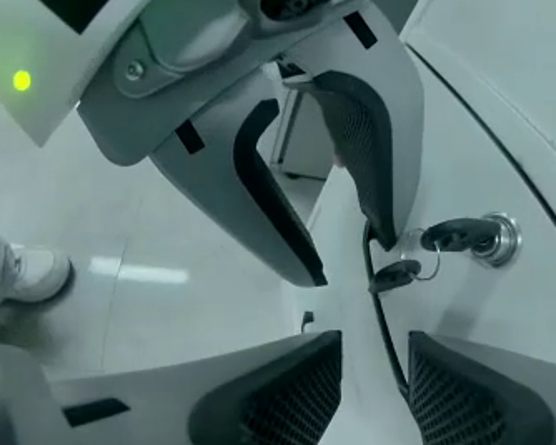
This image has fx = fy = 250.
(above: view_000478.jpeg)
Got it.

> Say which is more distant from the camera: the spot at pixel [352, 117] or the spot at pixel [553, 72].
The spot at pixel [352, 117] is further away.
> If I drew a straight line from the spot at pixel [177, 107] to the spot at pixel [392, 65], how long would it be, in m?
It's about 0.101 m.
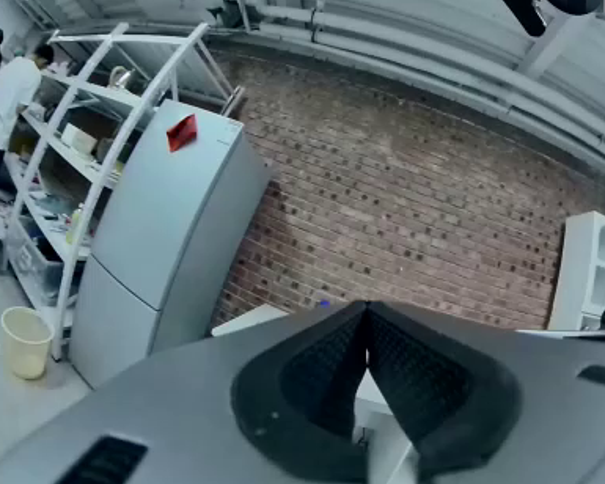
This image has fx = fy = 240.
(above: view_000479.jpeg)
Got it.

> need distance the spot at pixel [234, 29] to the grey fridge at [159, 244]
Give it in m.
Approximately 1.838 m.
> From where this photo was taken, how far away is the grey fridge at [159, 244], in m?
Roughly 0.961 m.
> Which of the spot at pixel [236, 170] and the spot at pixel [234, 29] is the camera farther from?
My answer is the spot at pixel [234, 29].
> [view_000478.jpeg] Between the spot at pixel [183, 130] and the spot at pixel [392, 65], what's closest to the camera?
The closer one is the spot at pixel [392, 65].
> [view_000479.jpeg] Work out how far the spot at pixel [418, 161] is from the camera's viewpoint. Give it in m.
Roughly 1.355 m.
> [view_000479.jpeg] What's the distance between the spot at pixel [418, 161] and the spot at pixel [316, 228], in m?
Best guess: 0.804 m.
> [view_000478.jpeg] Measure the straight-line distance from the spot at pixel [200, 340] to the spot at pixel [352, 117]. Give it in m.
Close to 0.408 m.
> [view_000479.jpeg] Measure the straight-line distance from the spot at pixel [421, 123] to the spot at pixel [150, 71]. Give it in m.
~2.104 m
